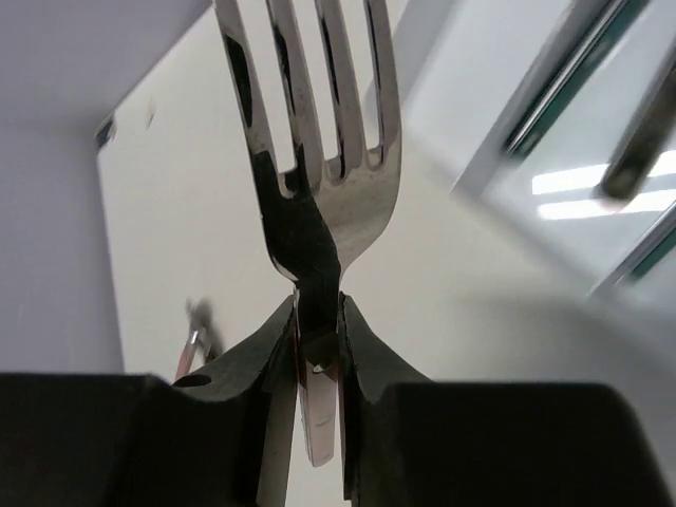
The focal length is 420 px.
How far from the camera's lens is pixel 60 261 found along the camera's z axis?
739mm

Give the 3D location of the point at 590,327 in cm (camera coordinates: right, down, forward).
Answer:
(12.4, 3.3, 20.1)

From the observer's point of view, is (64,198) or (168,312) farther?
(64,198)

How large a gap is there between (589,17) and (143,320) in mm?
675

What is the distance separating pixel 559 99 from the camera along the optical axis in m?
0.198

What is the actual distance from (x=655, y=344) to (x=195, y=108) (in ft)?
1.541

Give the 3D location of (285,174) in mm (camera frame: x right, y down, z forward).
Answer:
(-12, -20, 97)

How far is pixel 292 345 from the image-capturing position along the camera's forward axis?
111 mm

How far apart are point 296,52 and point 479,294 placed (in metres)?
0.191

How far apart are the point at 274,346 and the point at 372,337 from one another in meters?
0.024

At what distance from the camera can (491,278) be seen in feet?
0.775

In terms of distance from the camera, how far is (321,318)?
0.389ft

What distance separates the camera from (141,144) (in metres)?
0.600

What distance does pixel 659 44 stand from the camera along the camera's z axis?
0.562 feet

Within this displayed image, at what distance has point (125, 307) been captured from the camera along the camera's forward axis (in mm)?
727

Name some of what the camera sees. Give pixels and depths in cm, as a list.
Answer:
- fork [317,158]: 9.8 cm

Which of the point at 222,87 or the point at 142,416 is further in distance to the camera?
the point at 222,87

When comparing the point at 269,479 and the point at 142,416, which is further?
the point at 269,479
